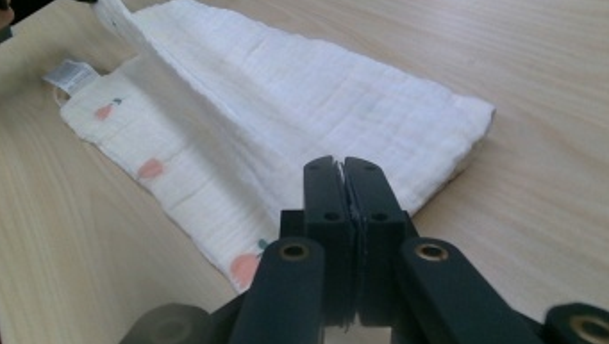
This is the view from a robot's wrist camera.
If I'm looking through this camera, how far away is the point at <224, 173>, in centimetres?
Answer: 21.8 cm
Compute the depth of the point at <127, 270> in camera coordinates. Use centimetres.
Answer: 19.9 cm
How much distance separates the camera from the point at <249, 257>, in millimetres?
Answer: 180 mm
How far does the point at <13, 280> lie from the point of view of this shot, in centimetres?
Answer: 21.7 cm
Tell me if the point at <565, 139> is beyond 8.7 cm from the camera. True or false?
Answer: True
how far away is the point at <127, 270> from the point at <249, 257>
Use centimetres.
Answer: 6.8 cm
